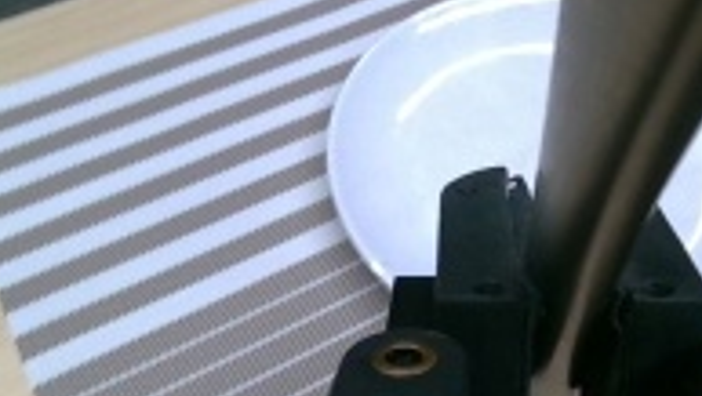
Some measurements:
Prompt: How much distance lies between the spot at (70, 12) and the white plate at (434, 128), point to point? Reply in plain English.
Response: Straight-line distance, the spot at (70, 12) to the white plate at (434, 128): 19.6 cm.

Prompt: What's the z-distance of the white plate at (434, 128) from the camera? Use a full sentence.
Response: From the lens, the white plate at (434, 128) is about 35.1 cm away.

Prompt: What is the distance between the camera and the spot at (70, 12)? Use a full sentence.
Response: The camera is separated from the spot at (70, 12) by 41.7 cm.

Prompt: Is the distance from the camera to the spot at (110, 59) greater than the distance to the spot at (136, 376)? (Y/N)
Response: Y

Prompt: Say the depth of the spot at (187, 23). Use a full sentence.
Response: From where the picture was taken, the spot at (187, 23) is about 40.8 cm away.

